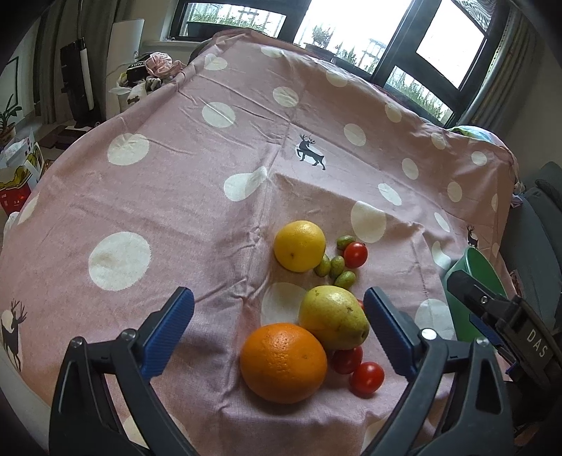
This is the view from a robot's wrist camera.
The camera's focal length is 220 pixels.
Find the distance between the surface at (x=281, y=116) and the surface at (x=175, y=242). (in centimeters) About 36.3 cm.
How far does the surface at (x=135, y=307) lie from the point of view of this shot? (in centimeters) About 14.2 cm.
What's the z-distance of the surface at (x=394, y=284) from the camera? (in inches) About 10.1 in.
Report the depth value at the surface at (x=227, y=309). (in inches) About 5.8 in.
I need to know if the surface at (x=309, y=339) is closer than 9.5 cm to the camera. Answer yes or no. No.
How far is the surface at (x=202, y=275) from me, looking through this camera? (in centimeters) About 18.5 cm.
